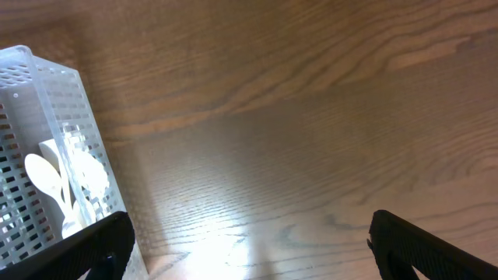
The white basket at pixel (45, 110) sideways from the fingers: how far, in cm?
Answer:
Left 20.7 cm.
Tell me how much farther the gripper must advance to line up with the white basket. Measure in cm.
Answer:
Around 17.2 cm.
